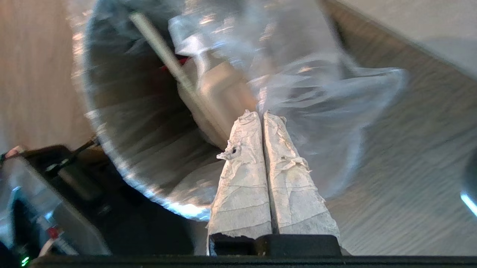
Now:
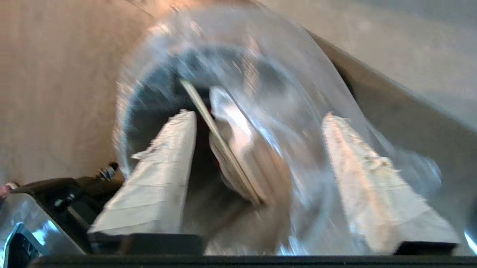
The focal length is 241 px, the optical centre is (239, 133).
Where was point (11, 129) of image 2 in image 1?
[12, 106]
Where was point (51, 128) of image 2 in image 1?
[49, 103]
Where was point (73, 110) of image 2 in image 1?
[67, 83]
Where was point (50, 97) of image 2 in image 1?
[45, 71]
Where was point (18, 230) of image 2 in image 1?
[16, 196]
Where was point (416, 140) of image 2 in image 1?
[411, 91]
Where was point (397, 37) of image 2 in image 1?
out of view
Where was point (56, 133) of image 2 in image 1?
[54, 108]
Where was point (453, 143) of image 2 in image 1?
[451, 91]
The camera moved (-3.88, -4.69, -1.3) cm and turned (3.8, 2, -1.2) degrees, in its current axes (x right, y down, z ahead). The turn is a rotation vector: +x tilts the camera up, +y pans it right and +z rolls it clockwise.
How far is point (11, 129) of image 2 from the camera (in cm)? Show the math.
In image 1: (12, 106)
Lens distortion: small
With the camera's turn undone = (12, 106) rotated by (-3.8, -2, 1.2) degrees = (-2, 116)
Disparity in x = -2 − 11 = -13 px
Pixels from centre = -2 − 239 = -241 px
Depth = (focal length × move right − pixels from centre × move ahead) / disparity = (241 × (-3.88) − (-241) × (-1.3)) / (-13) = (-935.08 − 313.3) / (-13) = -1248.38 / (-13) = 96.0 cm
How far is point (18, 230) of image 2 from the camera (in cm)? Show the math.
In image 1: (16, 196)
Lens distortion: small
With the camera's turn undone = (16, 196) rotated by (-3.8, -2, 1.2) degrees = (-6, 211)
Disparity in x = -6 − 18 = -24 px
Pixels from centre = -6 − 239 = -245 px
Depth = (focal length × move right − pixels from centre × move ahead) / disparity = (241 × (-3.88) − (-245) × (-1.3)) / (-24) = (-935.08 − 318.5) / (-24) = -1253.58 / (-24) = 52.2 cm
